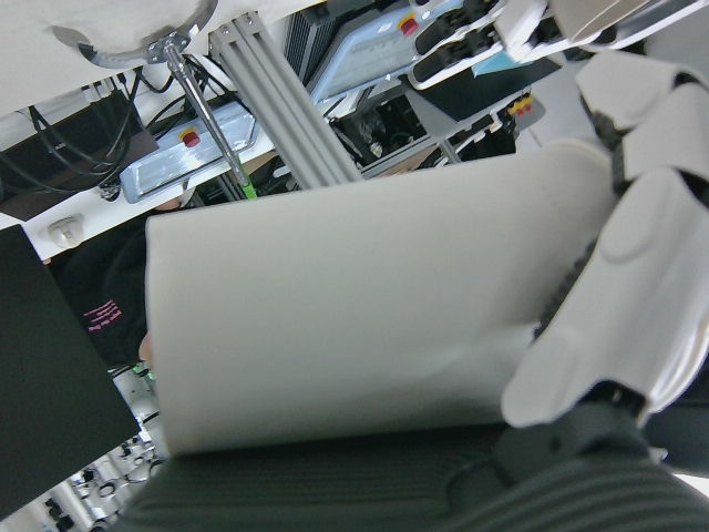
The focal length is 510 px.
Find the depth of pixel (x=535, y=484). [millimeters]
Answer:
78mm
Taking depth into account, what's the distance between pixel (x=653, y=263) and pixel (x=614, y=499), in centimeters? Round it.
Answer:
4cm
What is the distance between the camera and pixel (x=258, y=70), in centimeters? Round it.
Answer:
59cm
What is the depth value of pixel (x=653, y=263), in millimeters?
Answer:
83mm
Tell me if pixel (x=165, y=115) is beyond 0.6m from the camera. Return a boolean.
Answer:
true
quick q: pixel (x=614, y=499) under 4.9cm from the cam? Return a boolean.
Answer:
false
